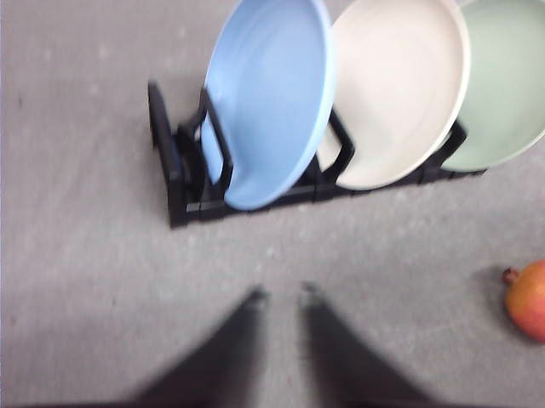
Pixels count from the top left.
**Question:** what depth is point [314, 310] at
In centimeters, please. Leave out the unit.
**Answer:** 10.6

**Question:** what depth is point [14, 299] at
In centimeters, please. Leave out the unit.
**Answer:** 31.2

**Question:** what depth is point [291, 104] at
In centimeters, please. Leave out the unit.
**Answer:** 34.5

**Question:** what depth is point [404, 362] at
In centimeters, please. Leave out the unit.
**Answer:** 34.6

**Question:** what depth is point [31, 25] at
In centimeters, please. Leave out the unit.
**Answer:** 51.5

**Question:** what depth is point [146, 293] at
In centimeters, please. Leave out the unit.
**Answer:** 33.7

